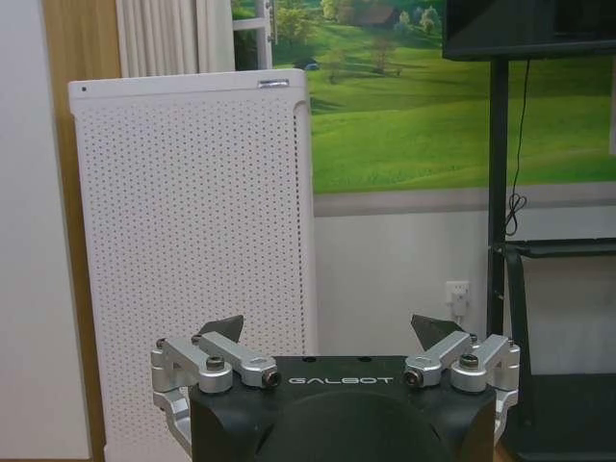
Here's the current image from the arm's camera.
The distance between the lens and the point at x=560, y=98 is 128.9 centimeters.
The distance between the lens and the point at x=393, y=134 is 134.5 centimeters.
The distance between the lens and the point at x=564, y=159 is 131.4 centimeters.
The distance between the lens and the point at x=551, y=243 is 121.0 centimeters.
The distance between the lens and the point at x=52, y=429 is 102.0 centimeters.
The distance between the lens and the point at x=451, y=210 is 136.5 centimeters.
